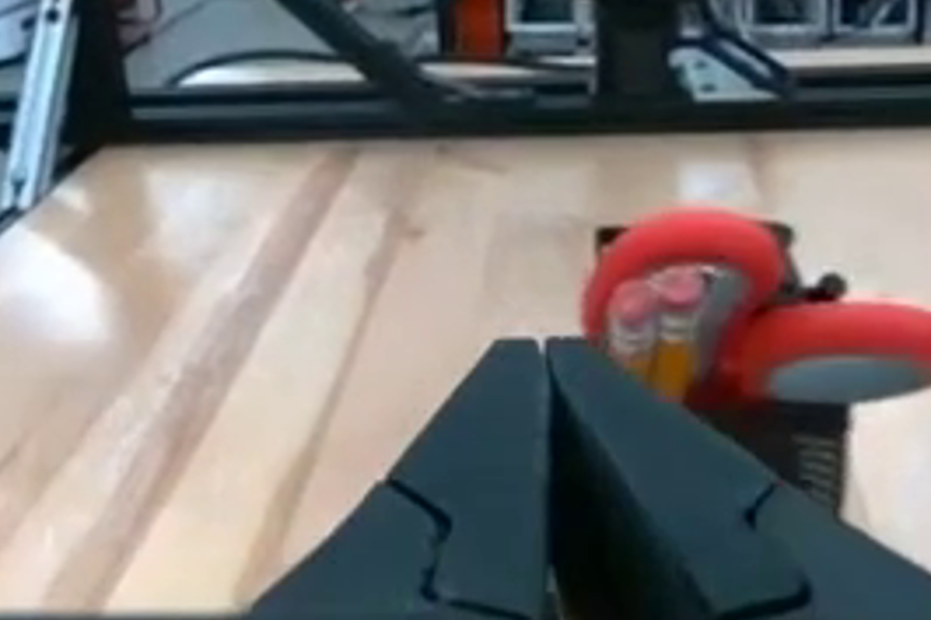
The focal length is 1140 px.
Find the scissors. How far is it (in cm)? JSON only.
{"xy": [764, 341], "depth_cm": 21.5}
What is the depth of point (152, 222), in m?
0.627
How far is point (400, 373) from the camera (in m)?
0.460
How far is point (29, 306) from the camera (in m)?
0.539
